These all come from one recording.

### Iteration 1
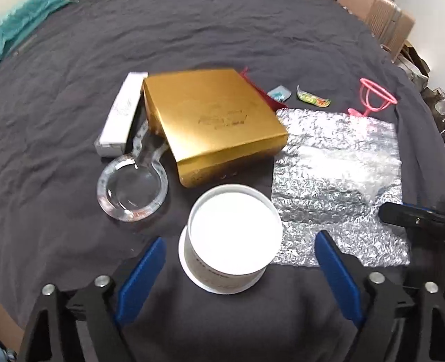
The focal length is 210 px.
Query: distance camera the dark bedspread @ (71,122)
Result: 21.3 cm.
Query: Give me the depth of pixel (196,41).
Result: 31.3 cm.

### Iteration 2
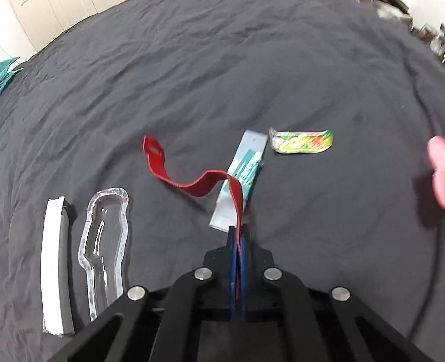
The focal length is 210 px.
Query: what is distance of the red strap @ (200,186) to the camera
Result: 14.3 cm.
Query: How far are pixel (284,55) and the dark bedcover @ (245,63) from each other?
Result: 4.8 cm.
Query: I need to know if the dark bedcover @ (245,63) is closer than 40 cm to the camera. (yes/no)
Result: Yes.

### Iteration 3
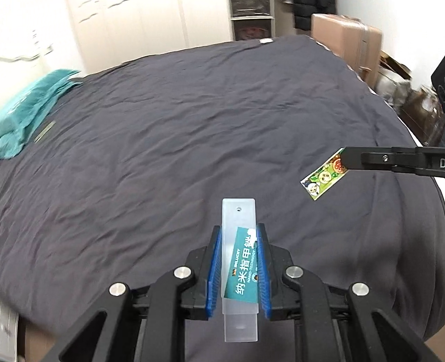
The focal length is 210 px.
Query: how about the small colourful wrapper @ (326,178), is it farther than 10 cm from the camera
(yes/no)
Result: Yes.
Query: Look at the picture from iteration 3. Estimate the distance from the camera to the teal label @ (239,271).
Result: 10.3 cm.
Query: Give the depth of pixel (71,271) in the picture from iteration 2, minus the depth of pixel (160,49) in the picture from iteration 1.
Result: -15.9 cm.
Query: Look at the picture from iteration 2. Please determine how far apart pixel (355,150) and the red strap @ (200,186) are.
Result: 12.4 cm.
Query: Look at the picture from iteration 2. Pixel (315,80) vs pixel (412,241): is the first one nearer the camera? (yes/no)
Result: No.
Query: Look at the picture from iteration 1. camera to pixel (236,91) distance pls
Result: 17.9 cm.
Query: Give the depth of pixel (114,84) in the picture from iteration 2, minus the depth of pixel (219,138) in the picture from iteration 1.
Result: 9.7 cm.
